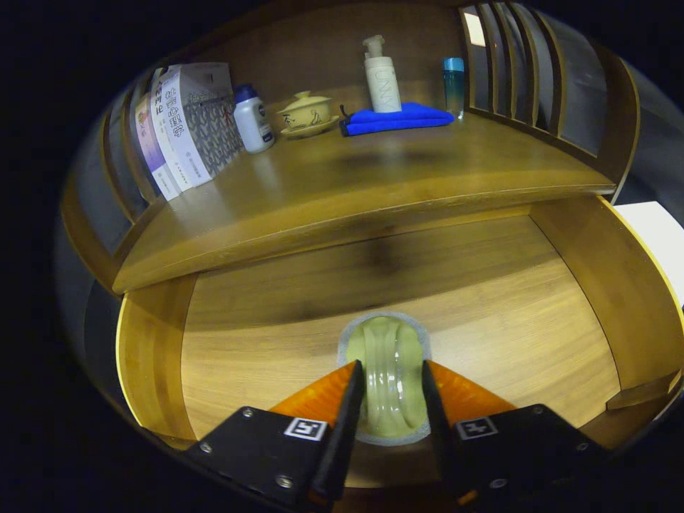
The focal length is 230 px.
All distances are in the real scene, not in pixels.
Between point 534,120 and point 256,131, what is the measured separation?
36.5cm

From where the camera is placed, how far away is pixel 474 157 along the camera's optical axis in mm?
151

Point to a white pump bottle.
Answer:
[382, 78]

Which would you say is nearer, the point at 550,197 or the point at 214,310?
the point at 550,197

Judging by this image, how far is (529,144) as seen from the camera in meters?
0.17

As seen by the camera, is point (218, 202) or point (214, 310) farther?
point (214, 310)

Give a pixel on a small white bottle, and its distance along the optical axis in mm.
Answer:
[253, 122], 245 mm

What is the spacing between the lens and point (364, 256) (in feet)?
0.83

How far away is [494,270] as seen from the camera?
199 millimetres

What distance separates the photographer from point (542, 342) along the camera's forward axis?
13.3 cm

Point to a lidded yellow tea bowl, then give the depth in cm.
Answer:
(306, 114), 24.6 cm

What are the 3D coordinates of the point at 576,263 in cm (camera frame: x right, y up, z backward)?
(25.0, -0.6, -15.6)

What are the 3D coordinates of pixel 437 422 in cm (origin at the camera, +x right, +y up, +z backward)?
(3.4, -7.8, -6.6)

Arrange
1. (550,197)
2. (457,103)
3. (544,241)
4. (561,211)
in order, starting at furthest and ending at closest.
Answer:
(457,103), (544,241), (561,211), (550,197)

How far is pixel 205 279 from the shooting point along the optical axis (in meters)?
0.29

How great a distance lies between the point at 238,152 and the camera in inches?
12.68

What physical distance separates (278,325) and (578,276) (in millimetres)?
329

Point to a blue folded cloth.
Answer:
[395,118]

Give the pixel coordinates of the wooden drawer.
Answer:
(571, 284)

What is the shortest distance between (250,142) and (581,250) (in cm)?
43.2

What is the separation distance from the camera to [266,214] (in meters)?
0.15

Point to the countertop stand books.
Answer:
(189, 127)

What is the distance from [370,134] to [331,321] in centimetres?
23.5
